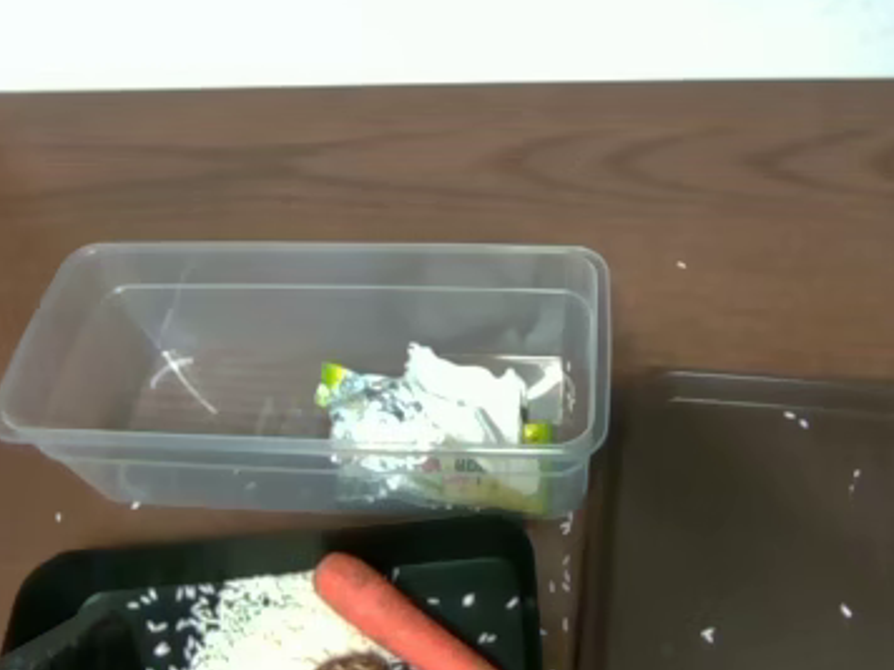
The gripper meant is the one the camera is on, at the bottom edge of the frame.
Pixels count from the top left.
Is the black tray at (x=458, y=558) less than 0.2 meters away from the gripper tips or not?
No.
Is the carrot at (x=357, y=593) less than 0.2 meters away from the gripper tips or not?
No.
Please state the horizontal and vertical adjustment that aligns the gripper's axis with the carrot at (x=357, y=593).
0.088 meters left; 0.222 meters down.
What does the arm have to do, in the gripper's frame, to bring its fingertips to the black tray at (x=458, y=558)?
0.039 meters left; 0.228 meters down; 0.290 meters forward.
